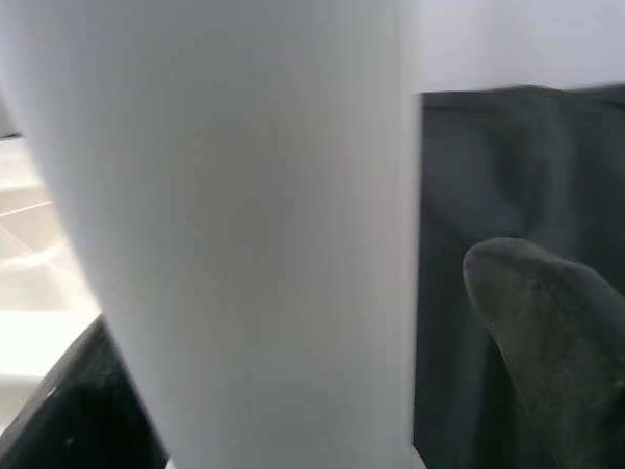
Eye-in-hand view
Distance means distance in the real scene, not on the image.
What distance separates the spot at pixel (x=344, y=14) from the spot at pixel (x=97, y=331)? roughly 6.1 cm
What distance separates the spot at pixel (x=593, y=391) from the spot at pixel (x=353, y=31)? roughly 6.2 cm
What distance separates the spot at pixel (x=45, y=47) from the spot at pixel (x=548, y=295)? roughly 9.1 cm
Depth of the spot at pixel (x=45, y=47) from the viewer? roughly 6.6 cm
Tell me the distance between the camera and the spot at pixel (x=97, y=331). roughly 6.8 cm
